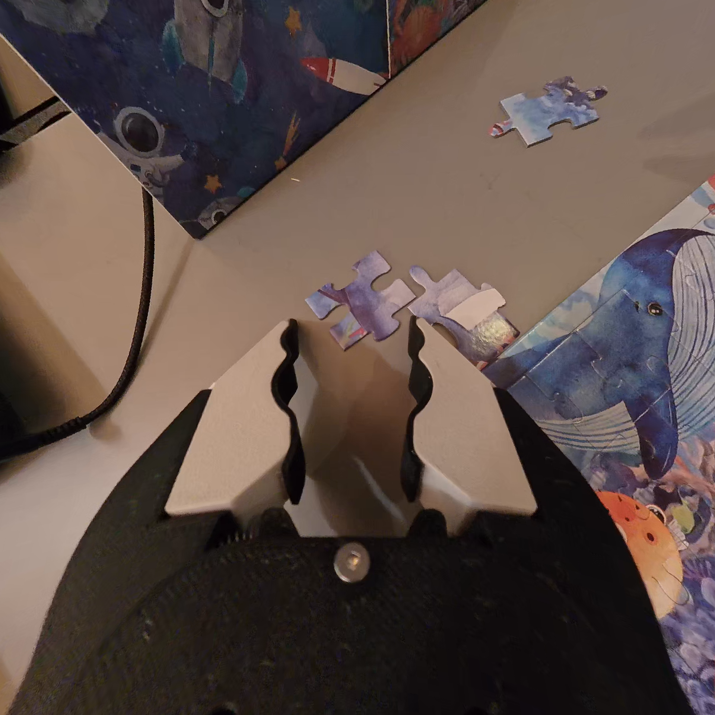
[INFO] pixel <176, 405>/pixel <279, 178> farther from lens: pixel <279, 178>
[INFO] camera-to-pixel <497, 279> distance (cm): 16
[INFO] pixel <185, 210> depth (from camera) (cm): 15
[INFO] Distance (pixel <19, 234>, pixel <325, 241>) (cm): 17
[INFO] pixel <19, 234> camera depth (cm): 16
